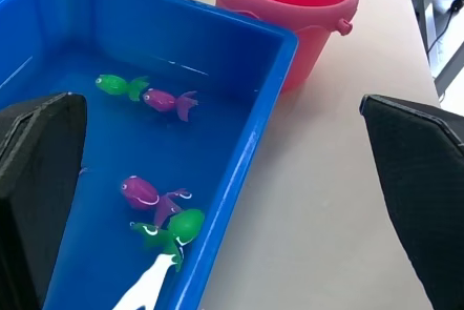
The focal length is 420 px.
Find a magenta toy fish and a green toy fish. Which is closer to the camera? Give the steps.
Magenta toy fish: at (160, 100), depth: about 30.1 cm
Green toy fish: at (185, 224), depth: about 24.0 cm
Depths: 24.0 < 30.1
Closer: green toy fish
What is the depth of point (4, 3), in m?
0.272
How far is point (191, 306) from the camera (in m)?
0.159
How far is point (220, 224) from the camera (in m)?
0.185
